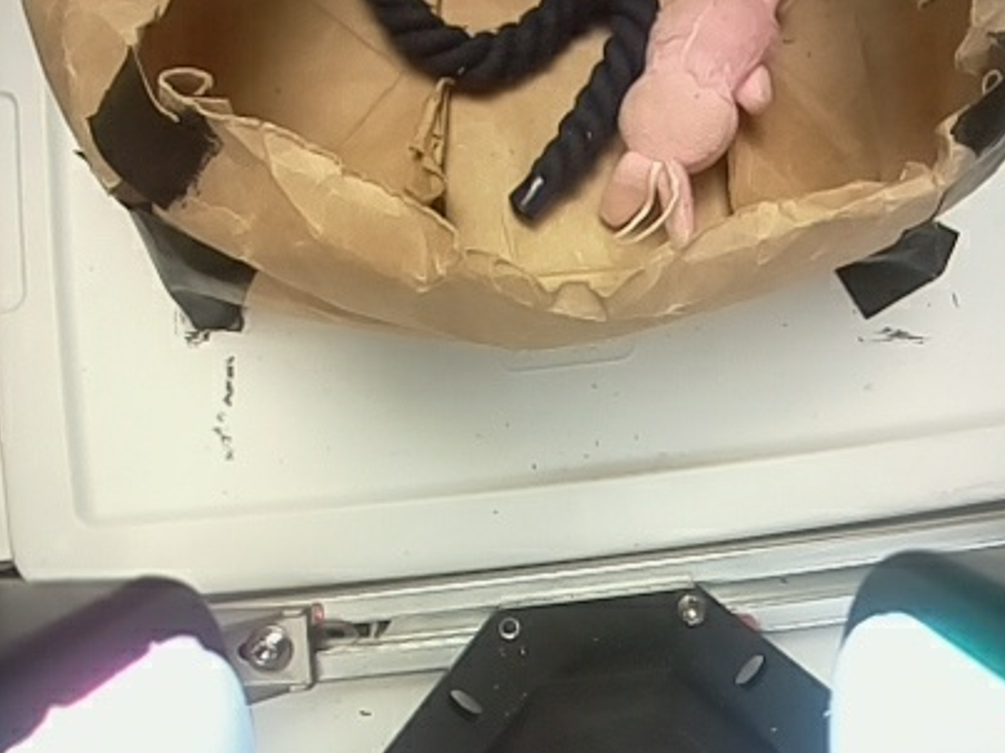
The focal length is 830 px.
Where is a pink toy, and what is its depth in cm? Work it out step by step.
Position in the image: (714, 36)
Edges: (637, 80), (737, 120)
Size in the image = √((737 - 637)² + (120 - 80)²) = 108 px
Physical size ≈ 3.4 cm
Depth = focal length · physical size / size in the image = 830 · 3.4 / 108 = 26.1 cm
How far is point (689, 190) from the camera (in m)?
0.261
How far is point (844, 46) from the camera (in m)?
0.291
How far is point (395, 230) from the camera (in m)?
0.164
